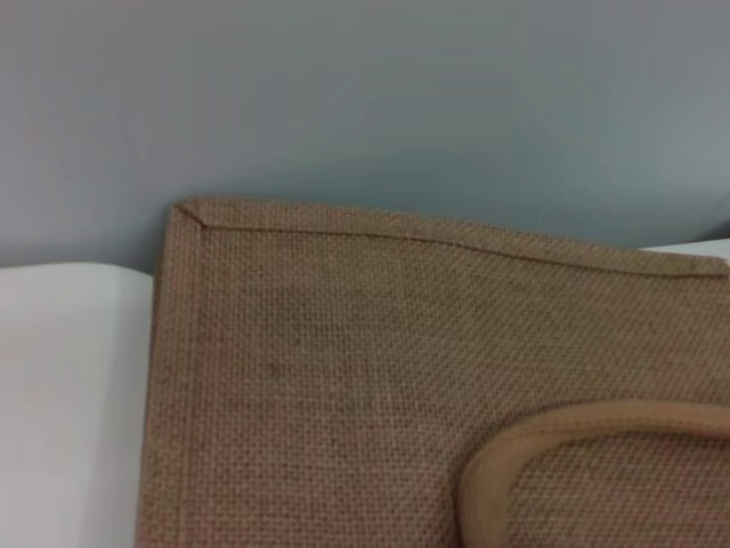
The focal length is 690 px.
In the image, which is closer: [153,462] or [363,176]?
[153,462]

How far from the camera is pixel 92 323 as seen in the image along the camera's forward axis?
0.27 meters

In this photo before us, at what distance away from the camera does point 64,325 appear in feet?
0.88

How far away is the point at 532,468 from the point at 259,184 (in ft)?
0.52

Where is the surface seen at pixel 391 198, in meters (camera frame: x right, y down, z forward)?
(0.016, -0.037, 0.321)

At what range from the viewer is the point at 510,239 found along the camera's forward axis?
321 millimetres

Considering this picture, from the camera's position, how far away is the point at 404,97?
0.28 m

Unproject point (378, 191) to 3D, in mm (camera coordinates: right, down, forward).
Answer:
(9, -39, 315)

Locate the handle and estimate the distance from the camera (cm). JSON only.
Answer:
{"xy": [570, 438], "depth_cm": 26.9}

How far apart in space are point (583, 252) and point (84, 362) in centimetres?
22.3

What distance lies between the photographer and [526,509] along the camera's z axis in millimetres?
249

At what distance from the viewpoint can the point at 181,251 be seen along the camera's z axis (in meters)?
0.28

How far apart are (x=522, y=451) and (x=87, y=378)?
16.2cm

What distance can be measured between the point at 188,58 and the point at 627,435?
0.22 metres

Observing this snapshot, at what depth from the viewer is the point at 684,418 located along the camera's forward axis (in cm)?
27.9

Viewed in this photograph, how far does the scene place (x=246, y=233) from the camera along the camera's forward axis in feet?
0.95
